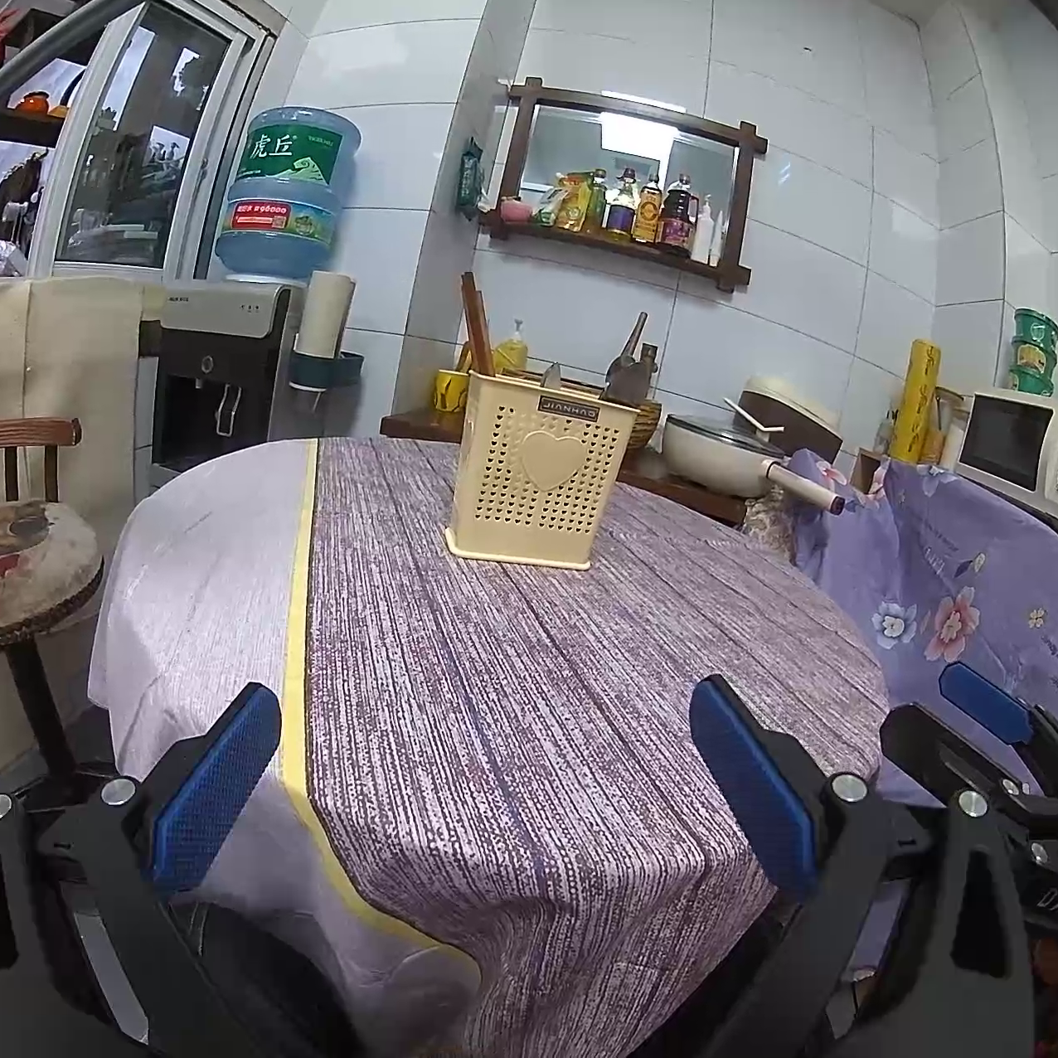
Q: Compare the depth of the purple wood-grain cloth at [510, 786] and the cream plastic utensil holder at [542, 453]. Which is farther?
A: cream plastic utensil holder
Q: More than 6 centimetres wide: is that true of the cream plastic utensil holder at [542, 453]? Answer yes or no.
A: yes
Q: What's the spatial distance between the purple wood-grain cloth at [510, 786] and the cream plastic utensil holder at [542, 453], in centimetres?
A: 27.6
